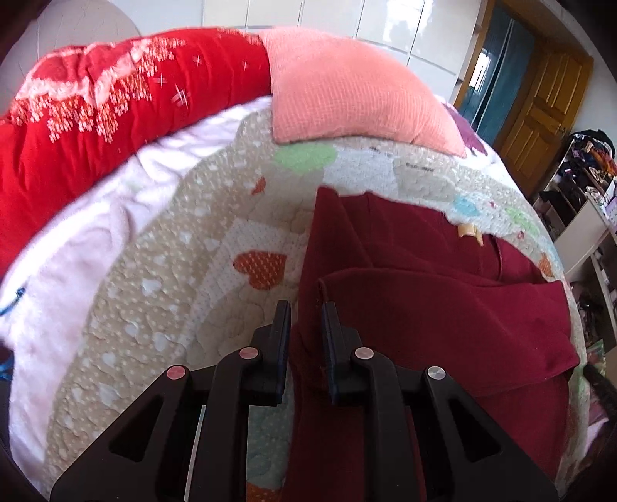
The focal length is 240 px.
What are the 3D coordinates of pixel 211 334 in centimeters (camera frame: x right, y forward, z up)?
(-6.8, 15.6, -5.9)

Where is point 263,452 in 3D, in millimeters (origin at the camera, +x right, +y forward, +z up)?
(-27, 110, -126)

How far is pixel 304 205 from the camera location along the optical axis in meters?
0.253

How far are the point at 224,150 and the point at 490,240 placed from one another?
0.397 metres

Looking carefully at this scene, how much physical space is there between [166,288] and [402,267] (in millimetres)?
195

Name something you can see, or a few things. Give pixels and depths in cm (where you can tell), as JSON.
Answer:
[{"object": "red floral duvet", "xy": [96, 104]}, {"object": "quilted bed cover", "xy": [162, 308], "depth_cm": 15.7}, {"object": "beige label", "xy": [468, 230], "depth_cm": 25.4}, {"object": "pink pillow", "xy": [347, 85], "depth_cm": 29.0}, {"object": "dark red garment", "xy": [432, 308], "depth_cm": 15.3}]

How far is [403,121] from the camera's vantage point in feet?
1.125

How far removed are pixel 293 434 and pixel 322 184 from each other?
0.255 metres

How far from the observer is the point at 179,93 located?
26.1 cm

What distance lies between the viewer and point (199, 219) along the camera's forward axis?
0.715 ft

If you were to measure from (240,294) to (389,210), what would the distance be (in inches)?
6.79

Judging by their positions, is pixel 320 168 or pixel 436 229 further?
pixel 320 168

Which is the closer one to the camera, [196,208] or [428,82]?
[196,208]

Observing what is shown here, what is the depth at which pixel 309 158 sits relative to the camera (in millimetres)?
304

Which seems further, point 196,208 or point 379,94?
point 379,94

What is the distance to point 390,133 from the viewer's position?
362mm

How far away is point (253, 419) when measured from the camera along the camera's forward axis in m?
0.124

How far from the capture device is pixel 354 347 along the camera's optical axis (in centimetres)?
8.0
